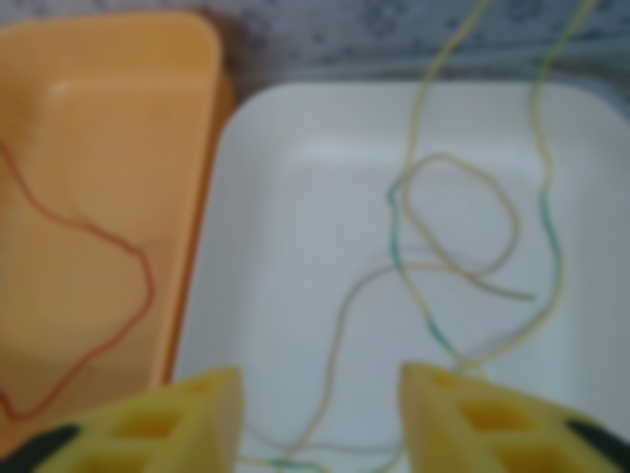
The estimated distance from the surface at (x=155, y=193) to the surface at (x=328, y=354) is 21 cm.
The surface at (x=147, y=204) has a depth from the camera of 34 cm.
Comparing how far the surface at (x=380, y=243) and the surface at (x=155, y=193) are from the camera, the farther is the surface at (x=155, y=193).
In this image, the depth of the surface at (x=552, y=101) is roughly 25 cm.
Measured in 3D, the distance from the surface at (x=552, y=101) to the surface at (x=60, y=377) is 43 cm.
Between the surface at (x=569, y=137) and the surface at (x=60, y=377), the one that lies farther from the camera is the surface at (x=60, y=377).
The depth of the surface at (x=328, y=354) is 29 cm.
